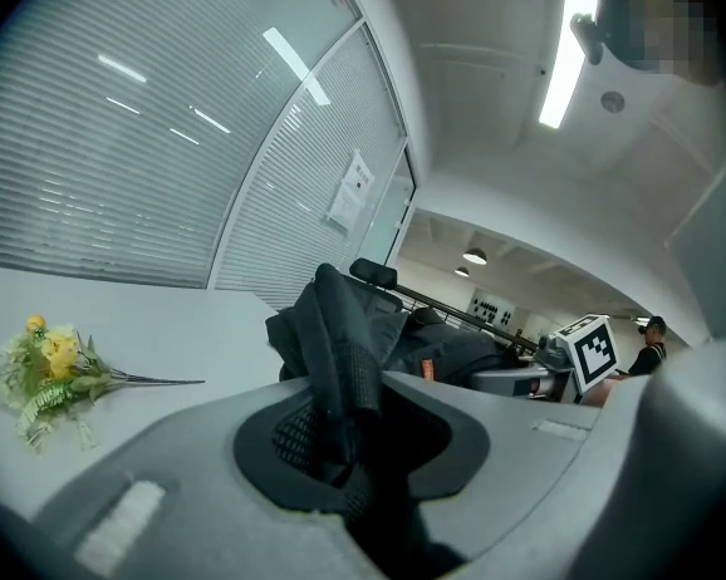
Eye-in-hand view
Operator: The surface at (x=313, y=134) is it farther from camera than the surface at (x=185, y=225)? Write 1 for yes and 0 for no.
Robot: 1
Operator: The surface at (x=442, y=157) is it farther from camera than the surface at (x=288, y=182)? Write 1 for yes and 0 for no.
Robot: 1
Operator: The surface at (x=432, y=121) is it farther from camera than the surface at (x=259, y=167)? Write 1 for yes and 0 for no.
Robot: 1
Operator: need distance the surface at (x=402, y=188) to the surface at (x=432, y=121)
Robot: 99.2 cm
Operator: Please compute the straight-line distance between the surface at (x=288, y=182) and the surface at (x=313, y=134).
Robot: 27.0 cm
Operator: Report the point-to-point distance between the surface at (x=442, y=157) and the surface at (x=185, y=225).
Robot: 312.5 cm
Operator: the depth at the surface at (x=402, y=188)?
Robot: 203.7 cm
